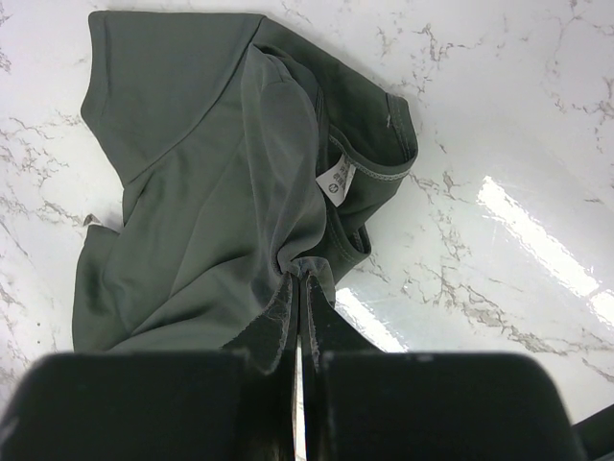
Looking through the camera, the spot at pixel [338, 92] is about 25.6 cm away.
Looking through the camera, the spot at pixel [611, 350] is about 23.0 cm away.
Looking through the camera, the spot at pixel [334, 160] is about 25.3 cm away.
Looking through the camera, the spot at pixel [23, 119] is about 39.2 cm away.
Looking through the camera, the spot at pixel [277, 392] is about 4.7 cm away.
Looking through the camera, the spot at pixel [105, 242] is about 34.9 cm away.
